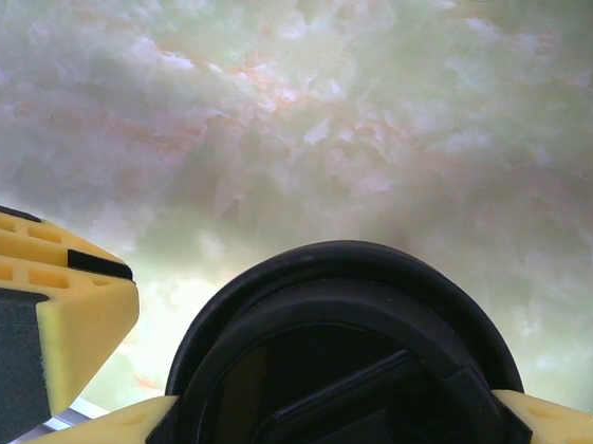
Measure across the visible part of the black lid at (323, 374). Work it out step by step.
True size ≈ 8.1 cm
Edges: (171, 374), (517, 374)
Size in pixels = 517 − 171 = 346 px
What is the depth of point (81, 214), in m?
0.225
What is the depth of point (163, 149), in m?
0.217
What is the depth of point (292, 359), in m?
0.086
